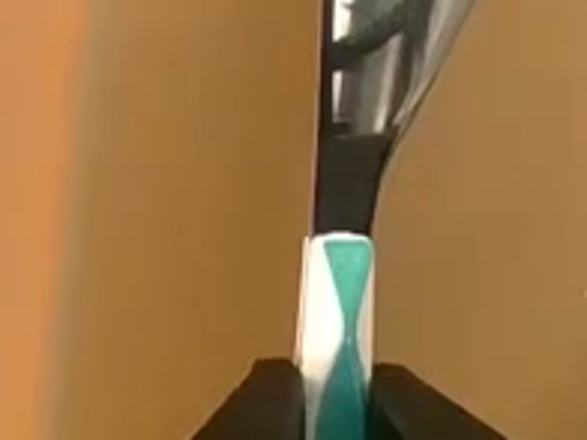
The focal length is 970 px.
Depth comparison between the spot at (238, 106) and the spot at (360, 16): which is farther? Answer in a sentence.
The spot at (238, 106) is farther.

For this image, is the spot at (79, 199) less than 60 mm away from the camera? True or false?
false

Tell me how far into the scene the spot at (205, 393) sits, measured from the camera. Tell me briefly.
Around 144 mm.

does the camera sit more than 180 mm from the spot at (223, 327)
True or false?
false

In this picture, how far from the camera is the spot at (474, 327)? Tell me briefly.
Around 143 mm.

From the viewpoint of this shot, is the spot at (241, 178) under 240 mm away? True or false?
true

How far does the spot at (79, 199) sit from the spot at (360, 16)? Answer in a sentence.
My estimate is 63 mm.

